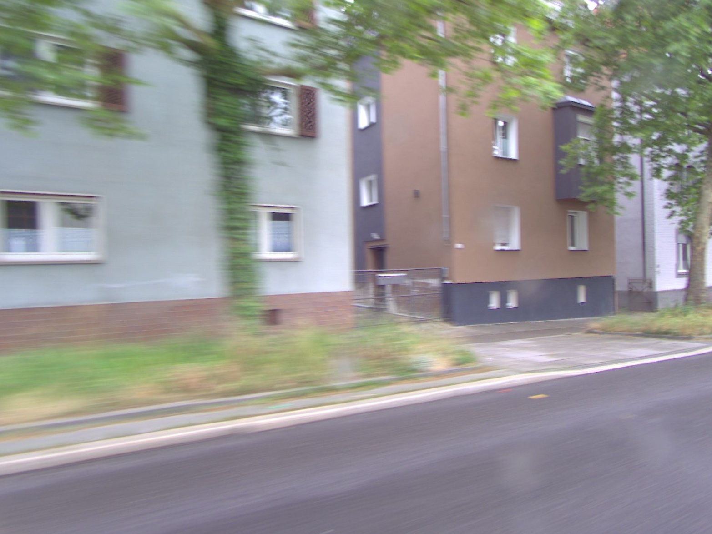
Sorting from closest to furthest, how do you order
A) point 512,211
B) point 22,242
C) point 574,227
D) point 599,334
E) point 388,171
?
point 22,242 → point 599,334 → point 512,211 → point 388,171 → point 574,227

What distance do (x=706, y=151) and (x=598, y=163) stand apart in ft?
11.6

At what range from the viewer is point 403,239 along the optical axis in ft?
55.2

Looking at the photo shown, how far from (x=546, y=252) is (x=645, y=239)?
8217 mm

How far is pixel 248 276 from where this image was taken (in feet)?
19.6

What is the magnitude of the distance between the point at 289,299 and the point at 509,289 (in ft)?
28.5

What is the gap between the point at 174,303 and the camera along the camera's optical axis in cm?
1032

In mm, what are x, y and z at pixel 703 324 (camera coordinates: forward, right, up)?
(10416, 8032, -1293)

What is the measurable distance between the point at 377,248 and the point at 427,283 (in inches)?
153

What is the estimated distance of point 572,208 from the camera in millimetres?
18667

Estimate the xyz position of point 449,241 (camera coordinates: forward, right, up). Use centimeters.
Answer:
(1467, 304, 81)

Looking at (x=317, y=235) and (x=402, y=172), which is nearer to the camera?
(x=317, y=235)

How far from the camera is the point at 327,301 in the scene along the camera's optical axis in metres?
12.4

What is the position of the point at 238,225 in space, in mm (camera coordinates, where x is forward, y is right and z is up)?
(6071, -1602, 540)

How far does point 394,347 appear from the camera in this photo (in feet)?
19.9

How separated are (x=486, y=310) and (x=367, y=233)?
5943mm

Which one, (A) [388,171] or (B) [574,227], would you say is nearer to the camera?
(A) [388,171]

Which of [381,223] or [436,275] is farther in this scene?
[381,223]

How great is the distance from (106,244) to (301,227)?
4609mm

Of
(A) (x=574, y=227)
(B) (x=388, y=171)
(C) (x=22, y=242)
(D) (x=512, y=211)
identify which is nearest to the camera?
(C) (x=22, y=242)

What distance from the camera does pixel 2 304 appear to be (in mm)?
8701

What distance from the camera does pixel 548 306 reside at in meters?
17.3

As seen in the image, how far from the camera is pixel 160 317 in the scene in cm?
1018
